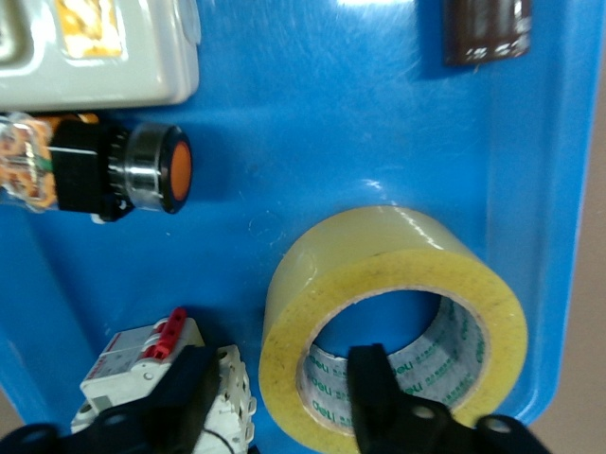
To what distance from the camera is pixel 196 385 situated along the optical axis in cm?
11.9

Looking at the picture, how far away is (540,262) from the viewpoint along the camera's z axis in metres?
0.161

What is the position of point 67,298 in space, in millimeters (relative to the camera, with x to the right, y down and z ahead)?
(-118, 33, 181)

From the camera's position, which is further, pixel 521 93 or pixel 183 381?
pixel 521 93

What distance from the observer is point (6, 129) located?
0.124m

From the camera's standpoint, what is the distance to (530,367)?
185 mm

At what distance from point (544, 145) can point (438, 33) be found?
6.1 cm

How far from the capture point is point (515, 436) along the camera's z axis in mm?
91

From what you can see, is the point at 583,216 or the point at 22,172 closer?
the point at 22,172

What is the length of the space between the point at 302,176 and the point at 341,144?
0.022 meters

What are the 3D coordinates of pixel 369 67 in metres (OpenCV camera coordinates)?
(0.026, -0.067, 0.149)

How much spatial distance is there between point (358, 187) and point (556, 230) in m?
0.085

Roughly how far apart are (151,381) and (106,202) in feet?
0.270

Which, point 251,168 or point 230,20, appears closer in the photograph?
point 230,20

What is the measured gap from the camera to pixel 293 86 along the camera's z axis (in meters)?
0.151

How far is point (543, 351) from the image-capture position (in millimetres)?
179

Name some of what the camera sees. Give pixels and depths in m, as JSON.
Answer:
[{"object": "tape", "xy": [393, 318], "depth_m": 0.201}]

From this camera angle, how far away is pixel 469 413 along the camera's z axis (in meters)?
0.166
